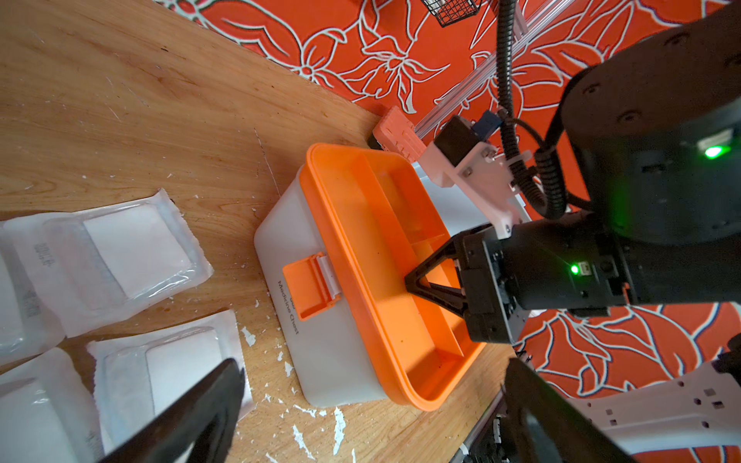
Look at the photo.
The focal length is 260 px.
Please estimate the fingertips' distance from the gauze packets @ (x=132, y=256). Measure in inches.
10.0
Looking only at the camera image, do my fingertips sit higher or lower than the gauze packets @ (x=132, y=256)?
lower
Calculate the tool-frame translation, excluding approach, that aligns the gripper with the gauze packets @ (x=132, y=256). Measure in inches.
8.4 to the left / 1.5 down
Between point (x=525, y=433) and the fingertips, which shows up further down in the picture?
point (x=525, y=433)
